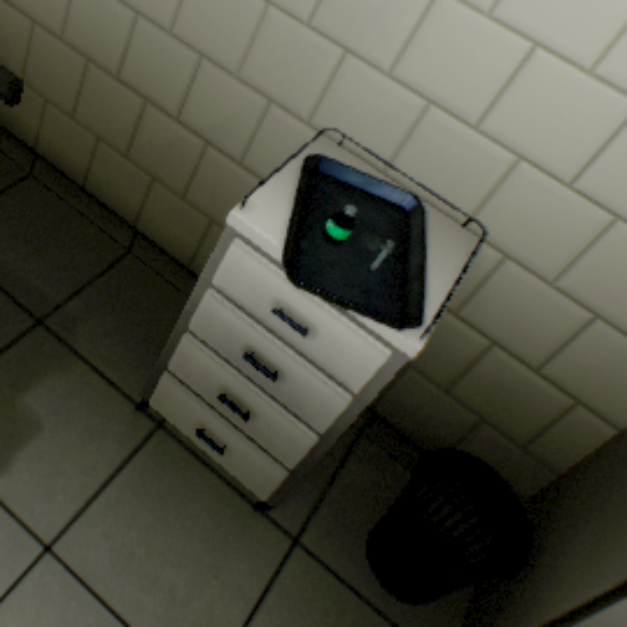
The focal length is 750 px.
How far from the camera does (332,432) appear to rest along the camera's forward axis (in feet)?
6.36

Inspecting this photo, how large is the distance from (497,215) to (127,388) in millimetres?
1181

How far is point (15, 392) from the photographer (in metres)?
2.12

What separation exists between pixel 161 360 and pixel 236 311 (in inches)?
14.6

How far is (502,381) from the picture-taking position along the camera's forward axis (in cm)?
230

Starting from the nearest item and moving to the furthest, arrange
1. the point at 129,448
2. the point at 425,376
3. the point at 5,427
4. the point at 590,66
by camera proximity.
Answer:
1. the point at 590,66
2. the point at 5,427
3. the point at 129,448
4. the point at 425,376

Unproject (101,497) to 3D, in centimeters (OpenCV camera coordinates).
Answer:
(-59, 50, 207)

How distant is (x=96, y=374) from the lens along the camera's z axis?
2.29m

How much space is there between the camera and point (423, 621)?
232 centimetres

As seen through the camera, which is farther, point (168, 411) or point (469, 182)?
point (168, 411)

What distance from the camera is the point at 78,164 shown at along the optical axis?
8.38ft

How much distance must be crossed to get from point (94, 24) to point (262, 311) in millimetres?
1135

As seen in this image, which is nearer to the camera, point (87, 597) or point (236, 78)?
point (87, 597)

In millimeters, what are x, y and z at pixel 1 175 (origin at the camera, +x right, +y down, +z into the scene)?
(-1173, -511, 2595)

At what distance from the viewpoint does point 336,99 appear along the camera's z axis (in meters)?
2.01

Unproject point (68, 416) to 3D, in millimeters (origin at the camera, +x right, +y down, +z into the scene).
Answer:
(-725, 297, 2158)

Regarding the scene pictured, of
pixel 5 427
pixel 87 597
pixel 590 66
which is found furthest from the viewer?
pixel 5 427

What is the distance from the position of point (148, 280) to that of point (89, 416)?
0.60 meters

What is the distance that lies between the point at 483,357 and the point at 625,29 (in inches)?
37.9

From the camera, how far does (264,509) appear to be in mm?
2267

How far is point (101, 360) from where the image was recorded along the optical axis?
2323 millimetres

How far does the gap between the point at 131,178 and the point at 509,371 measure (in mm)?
1310
